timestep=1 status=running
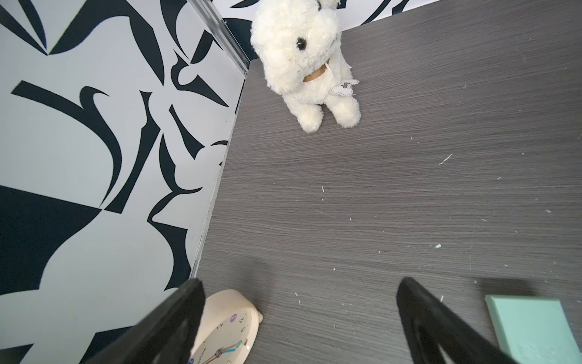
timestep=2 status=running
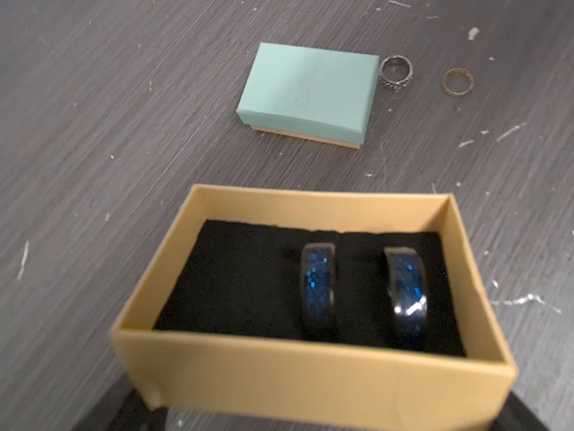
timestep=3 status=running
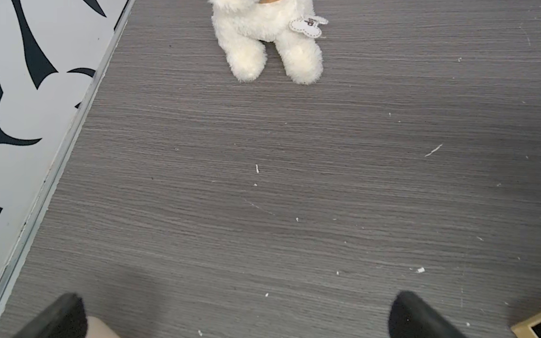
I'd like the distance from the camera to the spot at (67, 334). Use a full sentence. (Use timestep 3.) Relative to the camera, the spot at (67, 334) sits at a depth of 8.7 cm.
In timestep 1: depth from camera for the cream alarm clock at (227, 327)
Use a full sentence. The camera sees the cream alarm clock at (227, 327) at a depth of 25.5 cm.
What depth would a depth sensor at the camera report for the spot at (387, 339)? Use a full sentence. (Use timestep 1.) The camera is separated from the spot at (387, 339) by 24.6 cm.
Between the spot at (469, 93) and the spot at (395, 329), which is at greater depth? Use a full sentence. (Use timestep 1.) In terms of distance to the camera, between the spot at (469, 93) and the spot at (395, 329) the larger belongs to the spot at (469, 93).
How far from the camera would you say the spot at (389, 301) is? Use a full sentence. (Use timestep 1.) Relative to the camera, the spot at (389, 301) sits at a depth of 25.9 cm.
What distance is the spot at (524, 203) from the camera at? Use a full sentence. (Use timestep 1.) The spot at (524, 203) is at a depth of 24.6 cm.
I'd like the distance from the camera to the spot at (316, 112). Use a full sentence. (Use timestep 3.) Along the camera's viewing axis, the spot at (316, 112) is 38.8 cm out.
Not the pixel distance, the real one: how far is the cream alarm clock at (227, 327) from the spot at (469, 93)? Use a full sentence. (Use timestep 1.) Taking depth into account, the cream alarm clock at (227, 327) and the spot at (469, 93) are 47.4 cm apart.
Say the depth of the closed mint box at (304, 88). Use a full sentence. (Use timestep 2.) The camera depth at the closed mint box at (304, 88) is 21.8 cm.
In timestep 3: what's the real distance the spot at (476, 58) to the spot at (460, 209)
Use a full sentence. The distance separating the spot at (476, 58) and the spot at (460, 209) is roughly 18.7 cm.
